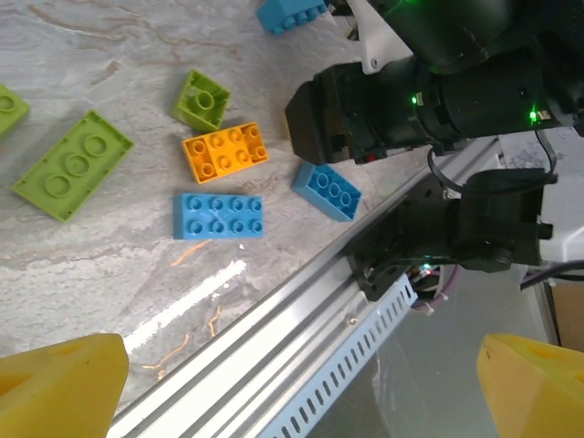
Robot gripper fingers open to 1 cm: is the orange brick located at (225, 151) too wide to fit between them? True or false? true
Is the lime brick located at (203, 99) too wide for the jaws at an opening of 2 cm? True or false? true
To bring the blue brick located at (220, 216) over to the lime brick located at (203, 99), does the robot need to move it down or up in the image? up
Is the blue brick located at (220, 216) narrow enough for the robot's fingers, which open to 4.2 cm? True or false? true
